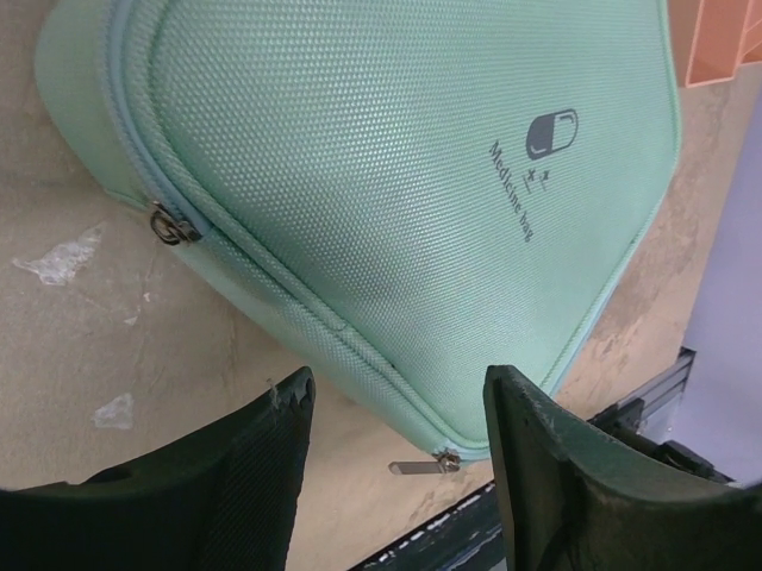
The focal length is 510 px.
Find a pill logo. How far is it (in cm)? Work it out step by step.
Position in the image: (553, 130)
Endpoints: (546, 114), (557, 152)
Apparent size = sqrt((557 - 546)^2 + (152 - 114)^2) = 40 px
True size: about 1.7 cm
Depth = focal length * true size / apparent size = 510 * 1.7 / 40 = 21.7 cm
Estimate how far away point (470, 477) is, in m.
0.449
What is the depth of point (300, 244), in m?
0.142
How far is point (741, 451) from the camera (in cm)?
81.3
